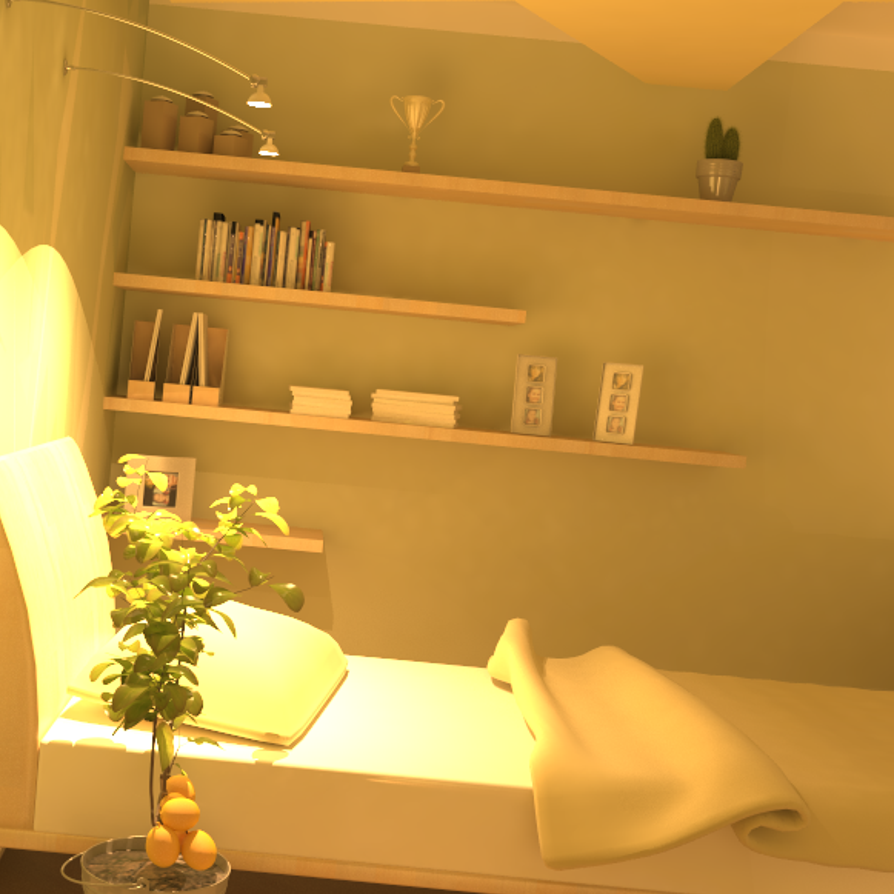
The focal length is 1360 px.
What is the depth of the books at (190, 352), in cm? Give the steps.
Edges: (202, 314), (189, 384)
Physical size ≈ 23.9 cm
Size in the image = √((202 - 189)² + (384 - 314)²) = 71 px
Depth = focal length · physical size / size in the image = 1360 · 23.9 / 71 = 457.8 cm
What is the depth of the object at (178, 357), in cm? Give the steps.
Edges: (186, 325), (177, 403)
Physical size ≈ 26.2 cm
Size in the image = √((186 - 177)² + (403 - 325)²) = 79 px
Depth = focal length · physical size / size in the image = 1360 · 26.2 / 79 = 451.0 cm
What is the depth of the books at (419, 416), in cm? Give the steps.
Edges: (372, 413), (456, 418)
Physical size ≈ 27.8 cm
Size in the image = √((456 - 372)² + (418 - 413)²) = 84 px
Depth = focal length · physical size / size in the image = 1360 · 27.8 / 84 = 450.1 cm
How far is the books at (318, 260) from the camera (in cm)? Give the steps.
Edges: (319, 229), (315, 291)
Physical size ≈ 20.6 cm
Size in the image = √((319 - 315)² + (291 - 229)²) = 62 px
Depth = focal length · physical size / size in the image = 1360 · 20.6 / 62 = 451.9 cm
